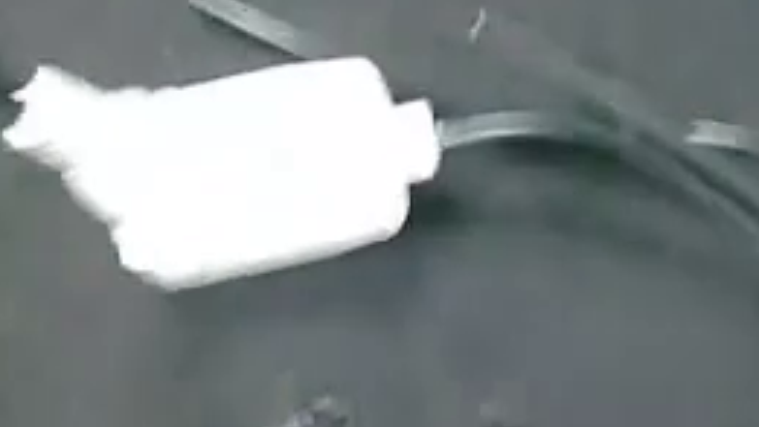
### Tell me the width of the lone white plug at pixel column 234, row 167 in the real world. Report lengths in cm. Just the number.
4

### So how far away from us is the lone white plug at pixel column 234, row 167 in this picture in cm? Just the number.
23

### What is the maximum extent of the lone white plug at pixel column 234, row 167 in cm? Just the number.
7

